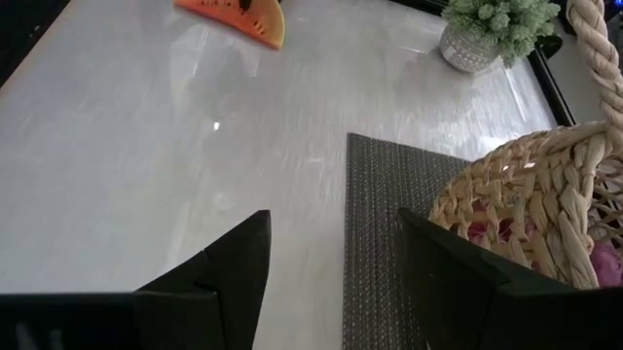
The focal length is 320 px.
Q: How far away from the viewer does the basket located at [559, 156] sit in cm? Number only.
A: 17.5
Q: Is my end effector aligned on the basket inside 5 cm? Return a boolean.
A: False
